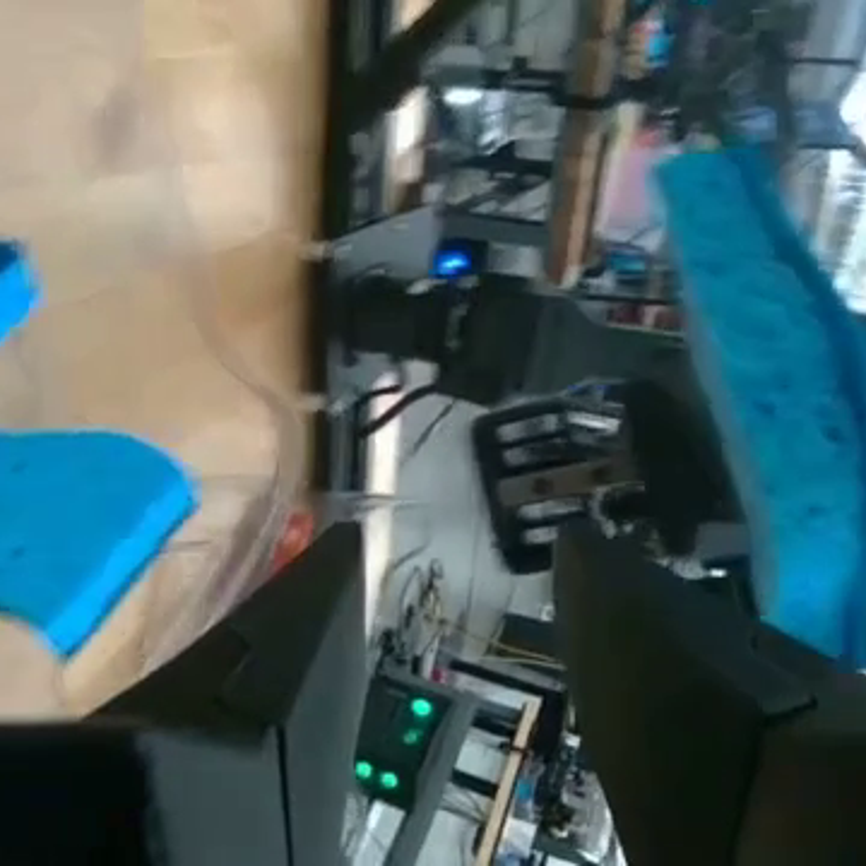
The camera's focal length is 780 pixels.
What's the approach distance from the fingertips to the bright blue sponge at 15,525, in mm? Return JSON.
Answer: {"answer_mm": 95}
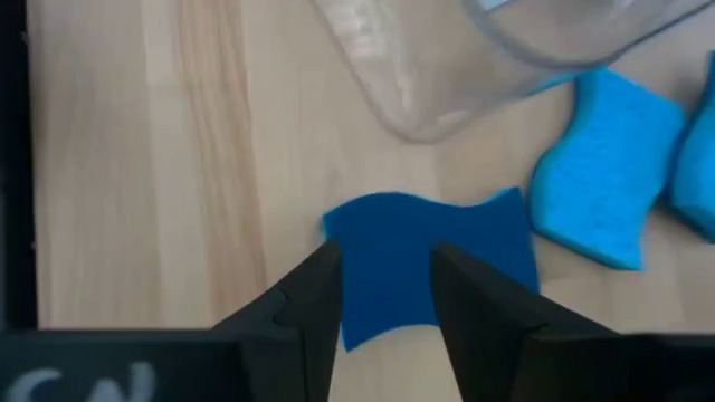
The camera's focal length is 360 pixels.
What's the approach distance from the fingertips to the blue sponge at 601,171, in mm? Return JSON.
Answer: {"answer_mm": 105}
